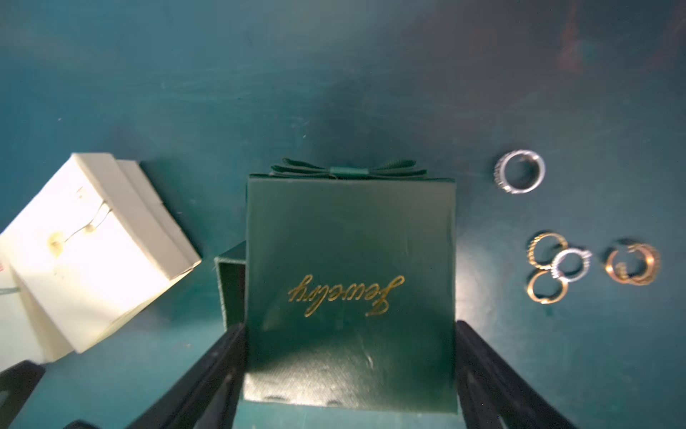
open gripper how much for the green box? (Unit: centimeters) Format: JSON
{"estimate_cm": 7.6}
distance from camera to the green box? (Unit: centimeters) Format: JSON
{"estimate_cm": 8.7}
